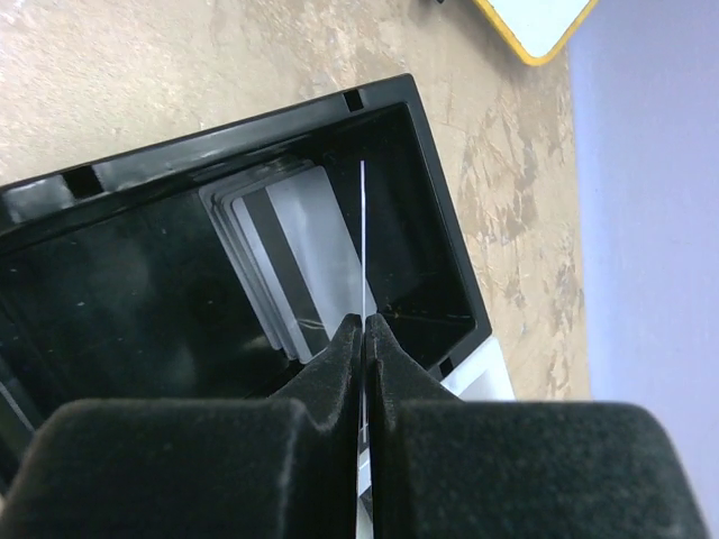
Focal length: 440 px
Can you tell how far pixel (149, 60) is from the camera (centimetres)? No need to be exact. 18
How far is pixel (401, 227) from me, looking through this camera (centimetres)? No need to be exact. 21
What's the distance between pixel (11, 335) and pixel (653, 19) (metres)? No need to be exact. 0.49
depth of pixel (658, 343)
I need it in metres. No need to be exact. 0.40
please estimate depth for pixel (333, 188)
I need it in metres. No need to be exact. 0.23
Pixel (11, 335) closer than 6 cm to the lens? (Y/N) N
